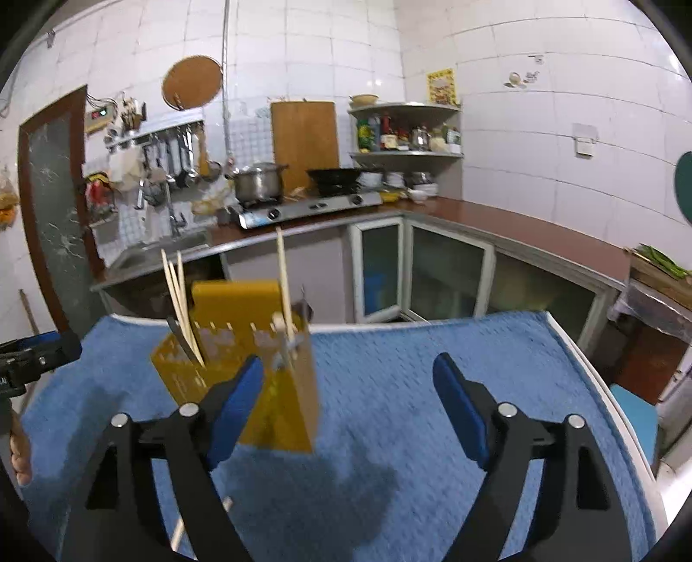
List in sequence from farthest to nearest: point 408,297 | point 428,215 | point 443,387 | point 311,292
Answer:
point 408,297 → point 311,292 → point 428,215 → point 443,387

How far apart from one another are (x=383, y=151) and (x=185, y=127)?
3.920 ft

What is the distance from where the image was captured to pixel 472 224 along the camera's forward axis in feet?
3.341

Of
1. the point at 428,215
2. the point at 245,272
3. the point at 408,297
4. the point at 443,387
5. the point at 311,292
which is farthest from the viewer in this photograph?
the point at 408,297

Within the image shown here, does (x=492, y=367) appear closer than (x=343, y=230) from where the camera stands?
Yes

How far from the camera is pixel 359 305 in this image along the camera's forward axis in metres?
1.422

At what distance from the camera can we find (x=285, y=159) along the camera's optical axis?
1.456m

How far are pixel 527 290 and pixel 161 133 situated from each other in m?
1.907

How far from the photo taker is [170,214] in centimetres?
114.8

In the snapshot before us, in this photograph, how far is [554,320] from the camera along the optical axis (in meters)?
0.397

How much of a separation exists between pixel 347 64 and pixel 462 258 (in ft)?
5.020

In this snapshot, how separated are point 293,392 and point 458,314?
46.32 inches

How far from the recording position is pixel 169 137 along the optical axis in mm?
1041

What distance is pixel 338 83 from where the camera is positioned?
142.4cm

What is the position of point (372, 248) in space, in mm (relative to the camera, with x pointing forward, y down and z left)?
(1331, -177, -128)

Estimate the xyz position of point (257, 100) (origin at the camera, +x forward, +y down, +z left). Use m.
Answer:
(1.241, -1.092, 0.530)

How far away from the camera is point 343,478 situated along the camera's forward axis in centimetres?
21.6

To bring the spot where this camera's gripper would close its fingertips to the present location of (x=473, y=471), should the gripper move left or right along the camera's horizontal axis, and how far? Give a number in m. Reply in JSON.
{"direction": "right", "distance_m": 0.131}

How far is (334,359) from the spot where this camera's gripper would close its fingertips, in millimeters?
268

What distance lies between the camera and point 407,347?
1.311 feet

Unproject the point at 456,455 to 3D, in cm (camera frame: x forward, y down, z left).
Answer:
(22.5, 18.5, -11.8)

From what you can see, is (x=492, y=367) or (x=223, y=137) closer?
(x=492, y=367)

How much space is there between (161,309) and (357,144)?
159.9cm

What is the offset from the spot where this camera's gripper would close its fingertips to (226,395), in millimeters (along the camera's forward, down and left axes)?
(-49, 2, 43)

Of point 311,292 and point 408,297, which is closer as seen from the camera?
point 311,292

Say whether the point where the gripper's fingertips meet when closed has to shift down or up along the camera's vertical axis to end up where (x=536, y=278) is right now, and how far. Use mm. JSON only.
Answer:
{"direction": "up", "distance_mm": 57}

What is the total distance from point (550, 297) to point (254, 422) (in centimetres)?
102.7
